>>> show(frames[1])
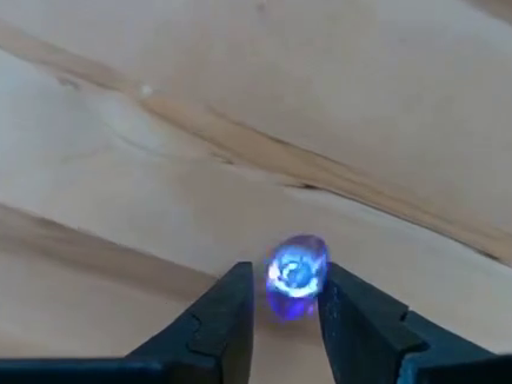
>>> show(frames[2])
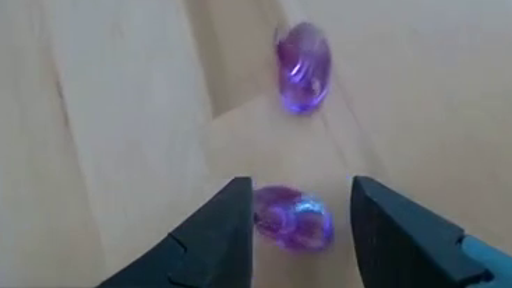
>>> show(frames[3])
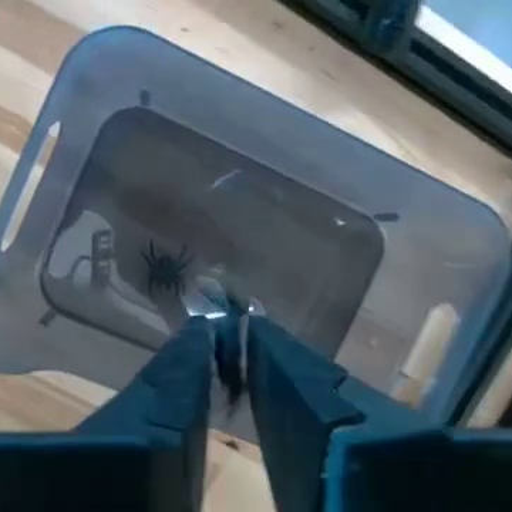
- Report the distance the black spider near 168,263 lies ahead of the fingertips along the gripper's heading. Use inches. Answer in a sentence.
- The remaining forward travel before the fingers are even with the black spider near 168,263 is 6 inches.
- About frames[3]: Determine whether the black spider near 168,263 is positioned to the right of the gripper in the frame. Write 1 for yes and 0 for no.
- 0
